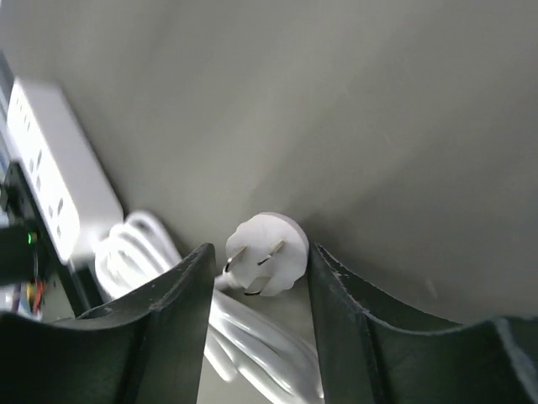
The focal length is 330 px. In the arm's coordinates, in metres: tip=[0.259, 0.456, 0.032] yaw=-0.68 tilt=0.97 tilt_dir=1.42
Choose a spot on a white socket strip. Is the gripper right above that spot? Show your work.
White socket strip: pixel (76, 198)
Going straight down, the gripper lands at: (260, 249)
Offset right in the picture ≈ -0.152 m
Offset up in the picture ≈ 0.017 m
Picture right, in the arm's axes = (cos(yaw), sin(yaw)) = (cos(-0.68), sin(-0.68)) = (0.778, -0.629)
Picture up, in the arm's axes = (-sin(yaw), cos(yaw)) = (0.629, 0.778)
Move = offset right × picture right + offset up × picture up = -0.152 × (0.778, -0.629) + 0.017 × (0.629, 0.778) = (-0.108, 0.109) m
Target = tip + move = (0.259, 0.456) + (-0.108, 0.109) = (0.151, 0.565) m
Distance to move = √((-0.108)² + 0.109²) = 0.153 m
Lined up (within 0.02 m)? 0.153 ≥ 0.02, so no
